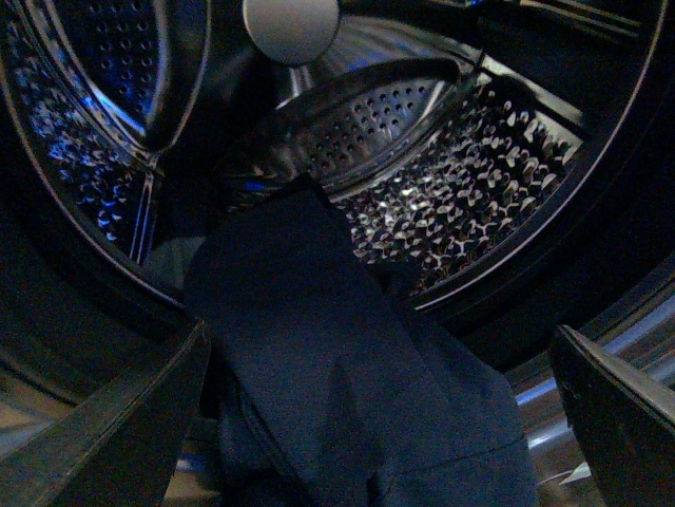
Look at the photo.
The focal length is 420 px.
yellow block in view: False.
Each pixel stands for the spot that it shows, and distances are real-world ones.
the point at (x=417, y=201) → the point at (x=620, y=426) length: 48.0 cm.
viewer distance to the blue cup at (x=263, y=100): Not in view.
distance the point at (x=113, y=32) to the point at (x=654, y=182): 50.3 cm.
pixel of the perforated drum: (x=454, y=202)
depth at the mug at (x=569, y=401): Not found.
